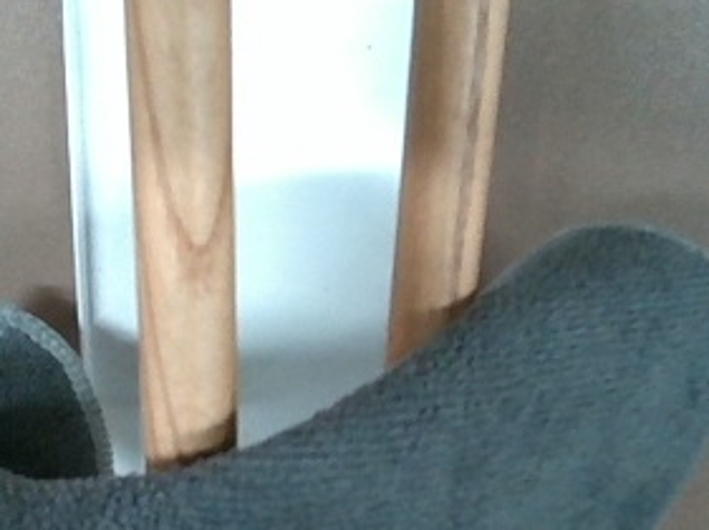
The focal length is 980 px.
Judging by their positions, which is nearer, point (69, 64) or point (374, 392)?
point (374, 392)

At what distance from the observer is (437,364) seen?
0.166 meters

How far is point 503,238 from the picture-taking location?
282 millimetres

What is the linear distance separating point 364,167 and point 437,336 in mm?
103

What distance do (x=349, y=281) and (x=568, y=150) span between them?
6.8 cm

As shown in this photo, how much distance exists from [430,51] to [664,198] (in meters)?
0.141

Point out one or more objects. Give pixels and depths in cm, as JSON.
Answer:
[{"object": "cloth", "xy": [425, 516], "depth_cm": 16.3}]

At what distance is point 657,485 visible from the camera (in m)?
0.211

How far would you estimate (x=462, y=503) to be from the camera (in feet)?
0.552

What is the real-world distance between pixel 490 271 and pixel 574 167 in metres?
0.035

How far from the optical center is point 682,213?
28.6cm

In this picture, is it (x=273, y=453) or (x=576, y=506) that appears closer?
(x=273, y=453)

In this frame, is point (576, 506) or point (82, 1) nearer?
point (576, 506)

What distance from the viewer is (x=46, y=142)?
0.259 meters

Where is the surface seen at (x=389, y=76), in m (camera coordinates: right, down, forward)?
(0.008, -0.047, 0.262)

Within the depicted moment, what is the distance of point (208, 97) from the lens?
5.39 inches

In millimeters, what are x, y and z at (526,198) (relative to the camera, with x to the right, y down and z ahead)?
(46, -17, 279)

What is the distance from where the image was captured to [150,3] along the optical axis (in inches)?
5.23
